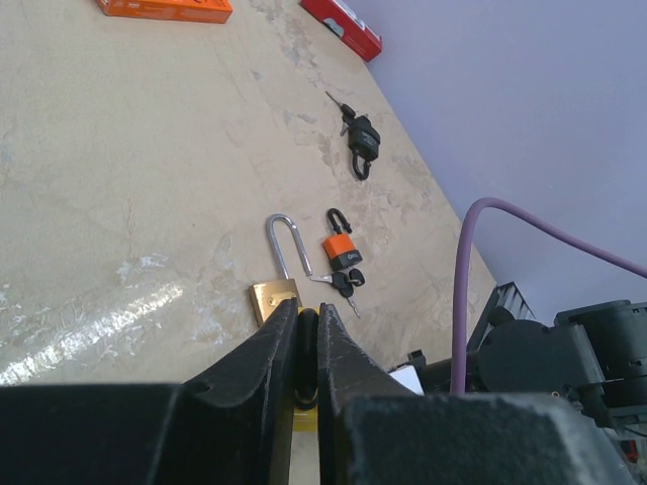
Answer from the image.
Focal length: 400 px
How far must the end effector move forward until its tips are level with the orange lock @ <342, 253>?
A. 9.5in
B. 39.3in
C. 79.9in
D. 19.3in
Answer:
A
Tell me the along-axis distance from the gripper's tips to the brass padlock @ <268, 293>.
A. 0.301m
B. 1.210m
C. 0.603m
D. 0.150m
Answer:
D
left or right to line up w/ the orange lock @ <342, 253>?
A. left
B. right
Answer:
B
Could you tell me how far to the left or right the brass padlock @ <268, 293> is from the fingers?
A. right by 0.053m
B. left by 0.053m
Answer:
B
